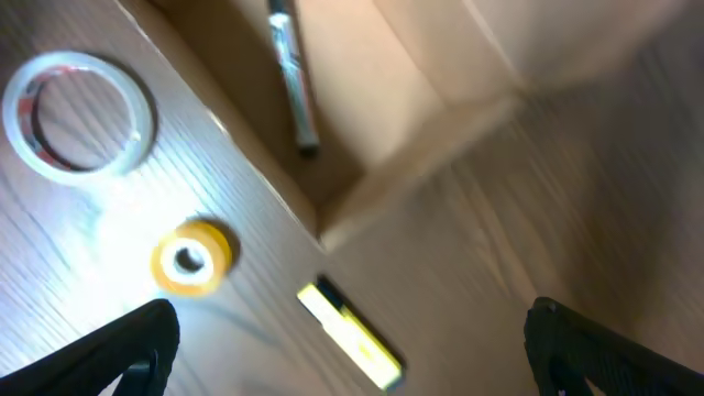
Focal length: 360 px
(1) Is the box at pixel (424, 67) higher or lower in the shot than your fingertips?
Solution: In the shot, the box at pixel (424, 67) appears higher than the fingertips.
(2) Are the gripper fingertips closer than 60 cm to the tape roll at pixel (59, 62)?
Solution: Yes
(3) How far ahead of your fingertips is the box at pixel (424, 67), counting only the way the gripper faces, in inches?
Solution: Roughly 8.3 in ahead of the tips.
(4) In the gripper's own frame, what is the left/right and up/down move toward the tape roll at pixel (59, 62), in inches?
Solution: In the gripper's own frame, pointing the fingers straight at the tape roll at pixel (59, 62) calls for a shift of 8.0 in left and 2.1 in up.
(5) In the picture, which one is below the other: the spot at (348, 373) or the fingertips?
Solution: The spot at (348, 373) appears below the fingertips in the picture.
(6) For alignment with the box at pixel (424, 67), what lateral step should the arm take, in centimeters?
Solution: 5.5 cm right to line up with the box at pixel (424, 67).
